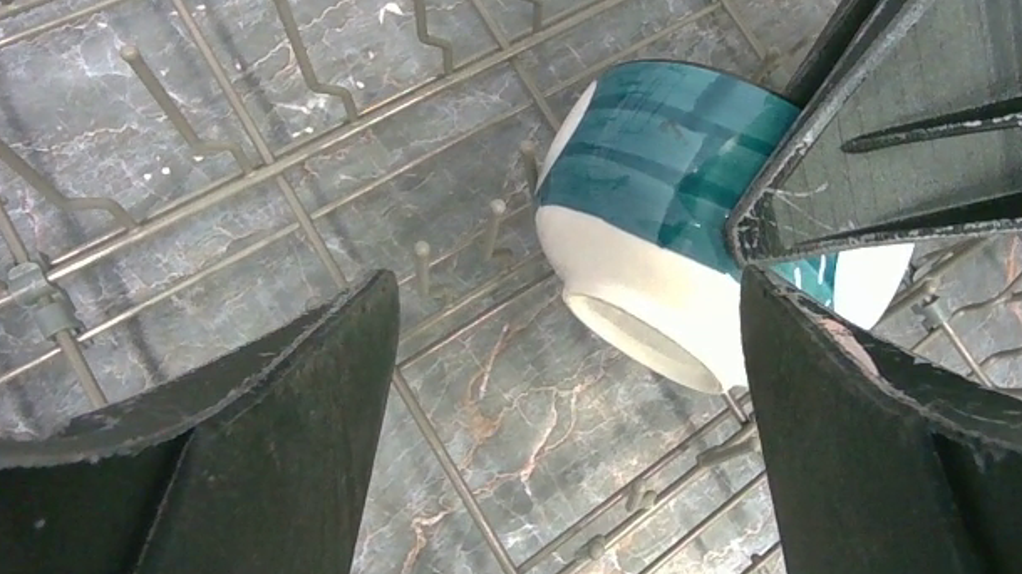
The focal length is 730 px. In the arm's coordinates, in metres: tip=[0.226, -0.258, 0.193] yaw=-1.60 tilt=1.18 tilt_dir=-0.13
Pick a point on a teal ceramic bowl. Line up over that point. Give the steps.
Teal ceramic bowl: pixel (665, 143)
Spot straight below the gripper: (471, 352)
Gap right in the picture: about 0.031 m
Gap up in the picture: about 0.042 m
Picture right, in the arm's axes = (cos(yaw), sin(yaw)) = (cos(-1.60), sin(-1.60)) = (-0.029, -1.000)
Picture up, in the arm's axes = (-sin(yaw), cos(yaw)) = (1.000, -0.029)
Move = gap right * picture right + gap up * picture up = 0.031 * (-0.029, -1.000) + 0.042 * (1.000, -0.029) = (0.041, -0.032) m
Target = tip + move = (0.226, -0.258) + (0.041, -0.032) = (0.267, -0.290) m
Distance to move = sqrt(0.041^2 + (-0.032)^2) = 0.052 m
Lined up already (within 0.02 m)? 0.052 >= 0.02, so no
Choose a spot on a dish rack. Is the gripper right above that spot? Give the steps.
Dish rack: pixel (275, 2)
Spot straight below the gripper: (471, 352)
Gap right in the picture: about -0.097 m
Gap up in the picture: about 0.155 m
Picture right, in the arm's axes = (cos(yaw), sin(yaw)) = (cos(-1.60), sin(-1.60)) = (-0.029, -1.000)
Picture up, in the arm's axes = (-sin(yaw), cos(yaw)) = (1.000, -0.029)
Move = gap right * picture right + gap up * picture up = -0.097 * (-0.029, -1.000) + 0.155 * (1.000, -0.029) = (0.158, 0.093) m
Target = tip + move = (0.226, -0.258) + (0.158, 0.093) = (0.384, -0.165) m
Distance to move = sqrt(0.158^2 + 0.093^2) = 0.183 m
Lined up (within 0.02 m)? 0.183 >= 0.02, so no
